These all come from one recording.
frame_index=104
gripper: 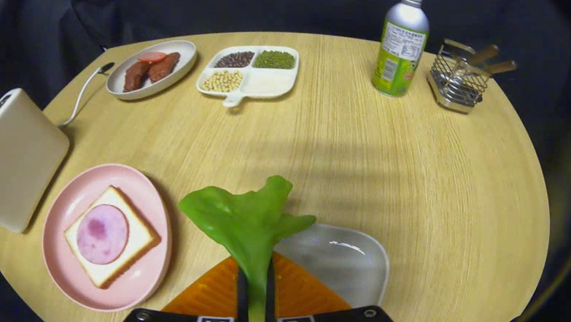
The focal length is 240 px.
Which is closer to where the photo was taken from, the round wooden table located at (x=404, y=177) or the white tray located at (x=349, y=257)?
The white tray
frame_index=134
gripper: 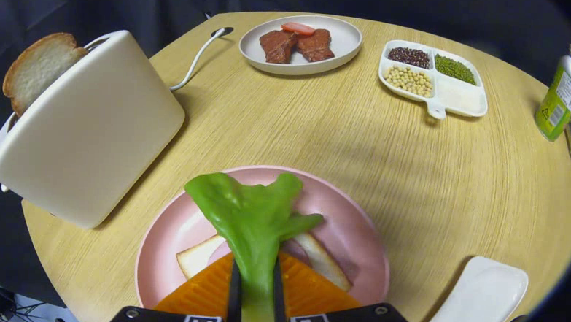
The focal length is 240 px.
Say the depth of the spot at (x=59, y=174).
15.1cm
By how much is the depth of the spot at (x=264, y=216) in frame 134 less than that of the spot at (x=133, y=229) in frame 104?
5.2cm
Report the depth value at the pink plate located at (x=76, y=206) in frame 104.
22.4cm
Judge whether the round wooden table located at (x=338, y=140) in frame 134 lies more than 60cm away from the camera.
No
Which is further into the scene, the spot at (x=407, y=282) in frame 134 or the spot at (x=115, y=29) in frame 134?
The spot at (x=115, y=29) in frame 134
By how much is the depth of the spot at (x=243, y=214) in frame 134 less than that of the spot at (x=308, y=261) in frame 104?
5.6cm
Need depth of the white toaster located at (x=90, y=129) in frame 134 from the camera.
17.0cm
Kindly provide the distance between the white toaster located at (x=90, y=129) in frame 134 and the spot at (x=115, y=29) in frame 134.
80.9cm
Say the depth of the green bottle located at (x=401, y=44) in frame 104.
25.3cm
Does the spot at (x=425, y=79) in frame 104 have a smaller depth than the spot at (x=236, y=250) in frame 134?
No
